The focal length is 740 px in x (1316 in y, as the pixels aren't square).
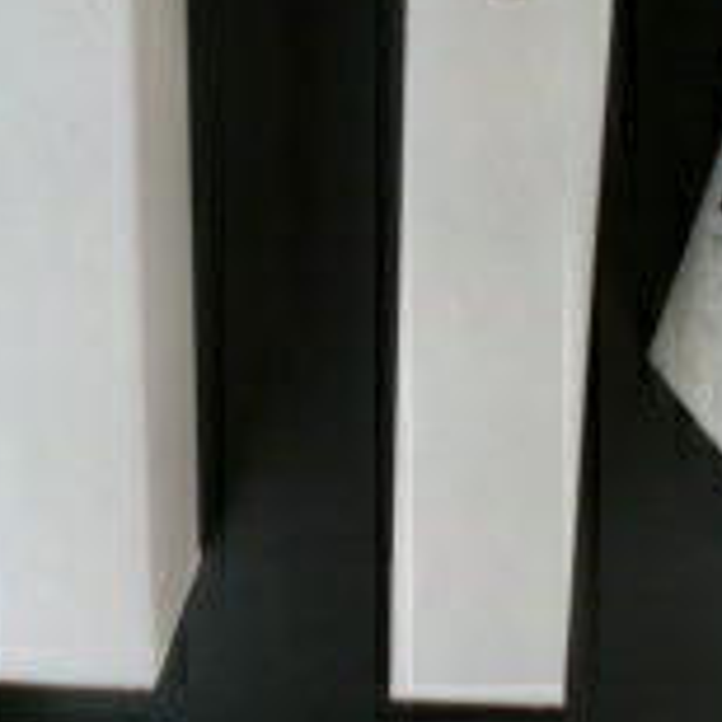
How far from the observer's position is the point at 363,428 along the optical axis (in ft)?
0.503

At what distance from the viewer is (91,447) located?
12.3cm

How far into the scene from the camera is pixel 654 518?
0.502 ft

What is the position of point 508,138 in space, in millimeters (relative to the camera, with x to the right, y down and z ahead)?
(23, -19, 114)

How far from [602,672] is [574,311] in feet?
0.206

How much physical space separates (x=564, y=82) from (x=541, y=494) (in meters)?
0.038

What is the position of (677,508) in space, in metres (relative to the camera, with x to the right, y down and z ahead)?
(0.067, 0.018, 0.153)

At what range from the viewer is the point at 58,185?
118 millimetres

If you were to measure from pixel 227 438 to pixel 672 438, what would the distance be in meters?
0.093

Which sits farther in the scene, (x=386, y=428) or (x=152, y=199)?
(x=386, y=428)

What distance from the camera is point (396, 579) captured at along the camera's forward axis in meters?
0.124

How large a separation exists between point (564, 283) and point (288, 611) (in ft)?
0.245

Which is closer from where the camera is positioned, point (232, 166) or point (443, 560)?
point (443, 560)

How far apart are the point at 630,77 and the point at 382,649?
3.30 inches

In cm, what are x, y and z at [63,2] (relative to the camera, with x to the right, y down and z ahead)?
(-4.4, -3.0, 11.5)

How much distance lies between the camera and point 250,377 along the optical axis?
15.3cm

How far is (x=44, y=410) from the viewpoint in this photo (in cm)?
12.3

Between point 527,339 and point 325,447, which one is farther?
point 325,447

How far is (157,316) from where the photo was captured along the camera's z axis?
0.129 meters

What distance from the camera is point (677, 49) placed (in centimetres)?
14.0
